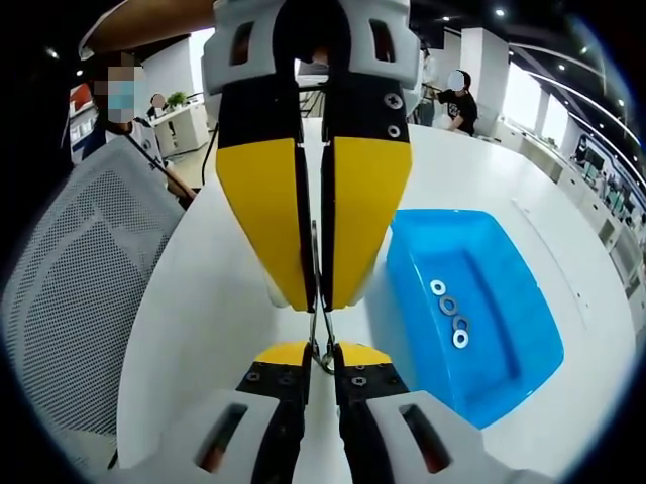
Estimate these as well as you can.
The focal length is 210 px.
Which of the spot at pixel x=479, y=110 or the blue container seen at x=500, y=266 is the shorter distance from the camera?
Closer: the blue container seen at x=500, y=266
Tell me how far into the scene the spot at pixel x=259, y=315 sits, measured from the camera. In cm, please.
Somewhere near 15.9 cm.
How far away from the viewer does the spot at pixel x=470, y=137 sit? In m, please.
Maybe 0.587 m.
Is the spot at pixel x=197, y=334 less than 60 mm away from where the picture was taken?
Nope.
